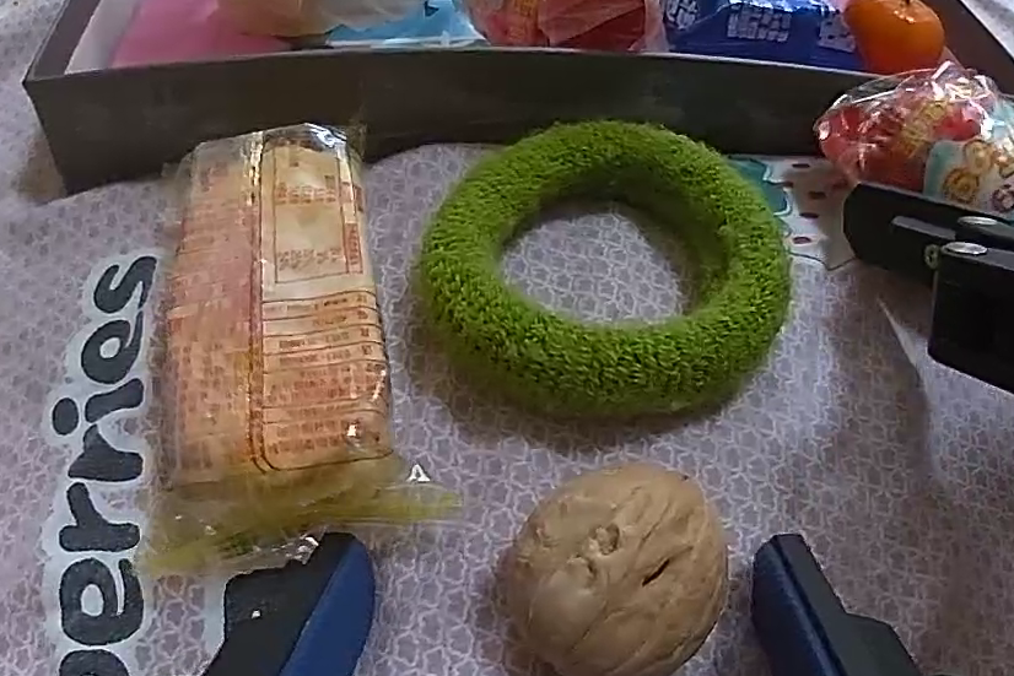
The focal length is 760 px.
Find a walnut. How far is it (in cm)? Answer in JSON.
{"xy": [613, 574], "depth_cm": 9.9}
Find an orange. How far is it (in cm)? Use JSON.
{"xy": [899, 32], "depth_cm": 22.3}
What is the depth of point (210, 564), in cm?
11.4
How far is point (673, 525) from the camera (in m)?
0.10
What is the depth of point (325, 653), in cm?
9.1
